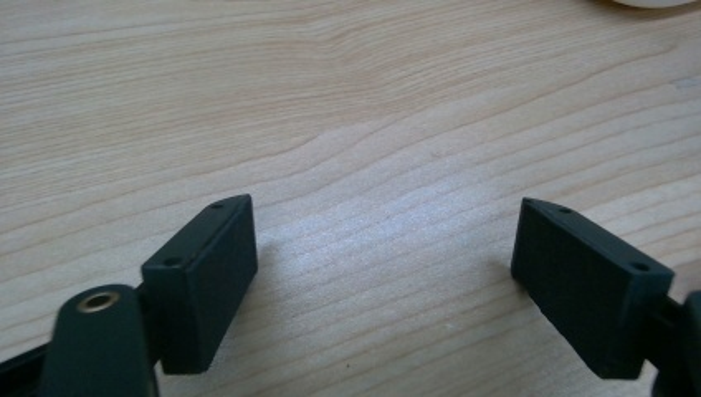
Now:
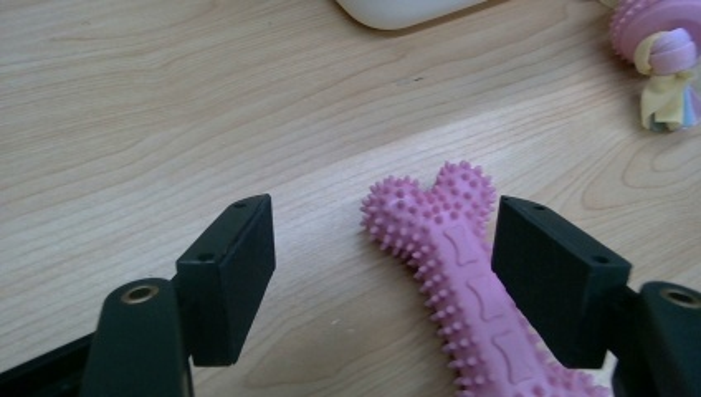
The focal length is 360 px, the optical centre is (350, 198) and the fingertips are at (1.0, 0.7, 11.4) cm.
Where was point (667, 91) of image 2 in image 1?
out of view
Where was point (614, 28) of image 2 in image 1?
out of view
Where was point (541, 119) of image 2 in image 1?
out of view
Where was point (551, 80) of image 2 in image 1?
out of view
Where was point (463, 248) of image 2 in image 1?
out of view
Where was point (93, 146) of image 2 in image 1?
[247, 140]
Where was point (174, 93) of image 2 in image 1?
[352, 75]
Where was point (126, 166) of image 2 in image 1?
[295, 174]
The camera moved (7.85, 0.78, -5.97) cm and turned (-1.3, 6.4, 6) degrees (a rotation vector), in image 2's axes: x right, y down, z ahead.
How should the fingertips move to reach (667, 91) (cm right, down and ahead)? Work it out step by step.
Same point in image 1: out of view, so can't triangulate
Estimated depth ≈ 19.4 cm
Right of the camera = (x - centre x) × depth / focal length = (667 - 350) × 19.4 / 360 = 17.1 cm
Down from the camera = (y - centre y) × depth / focal length = (91 - 198) × 19.4 / 360 = -5.8 cm
From the fingertips = (right, down, depth) - fingertips = (17.1, -5.8, 19.4) - (1.0, 0.7, 11.4) = (16.1, -6.5, 8.0) cm
If I closed now, would that point be between the fingertips? no
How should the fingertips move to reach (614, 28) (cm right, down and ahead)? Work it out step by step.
Same point in image 1: out of view, so can't triangulate
Estimated depth ≈ 21.5 cm
Right of the camera ≈ 15.9 cm
Down from the camera ≈ -10.3 cm
From the fingertips = (right, down, depth) - fingertips = (15.9, -10.3, 21.5) - (1.0, 0.7, 11.4) = (14.9, -11.0, 10.1) cm
If I closed now, would that point be between the fingertips? no
